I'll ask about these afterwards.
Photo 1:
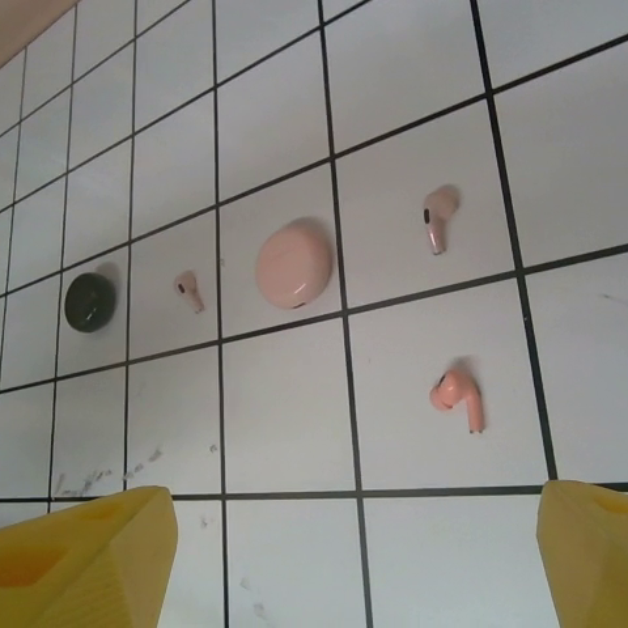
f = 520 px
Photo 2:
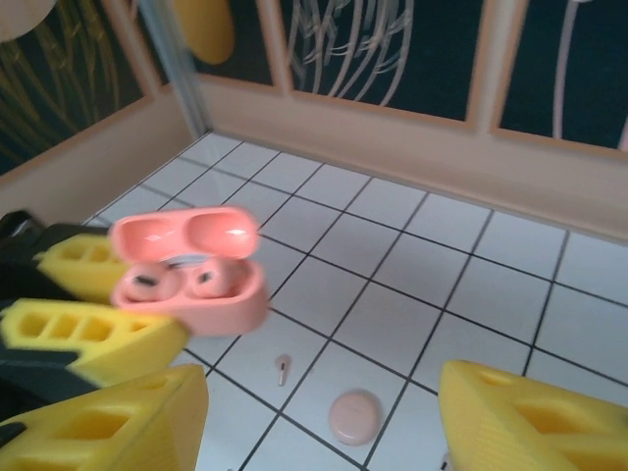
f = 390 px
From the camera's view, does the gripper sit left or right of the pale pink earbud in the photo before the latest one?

left

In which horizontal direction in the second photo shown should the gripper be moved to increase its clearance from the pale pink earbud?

right

